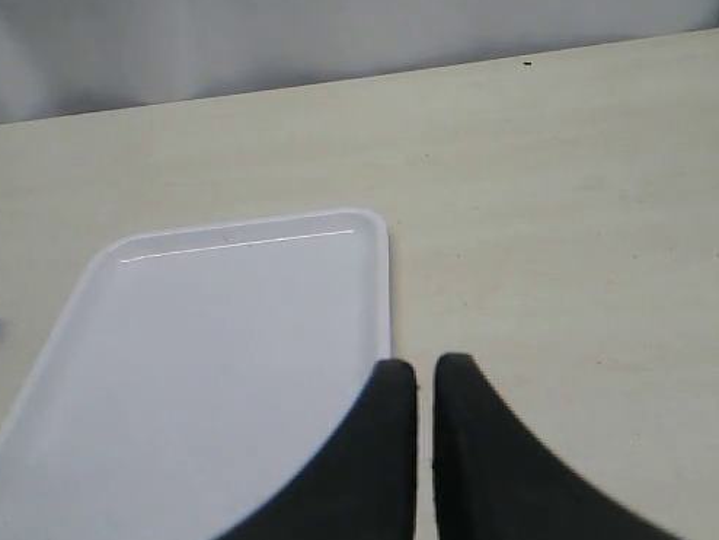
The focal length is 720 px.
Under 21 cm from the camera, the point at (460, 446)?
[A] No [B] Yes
[B]
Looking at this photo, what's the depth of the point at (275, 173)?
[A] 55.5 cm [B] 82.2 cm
[A]
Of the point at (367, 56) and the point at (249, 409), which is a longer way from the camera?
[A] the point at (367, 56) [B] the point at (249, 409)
[A]
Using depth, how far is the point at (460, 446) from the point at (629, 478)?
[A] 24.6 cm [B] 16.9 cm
[A]
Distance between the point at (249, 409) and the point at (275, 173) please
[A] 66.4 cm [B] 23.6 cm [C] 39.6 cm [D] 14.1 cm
[B]
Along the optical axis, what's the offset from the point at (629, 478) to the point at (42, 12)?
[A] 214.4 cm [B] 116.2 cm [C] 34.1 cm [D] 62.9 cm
[C]
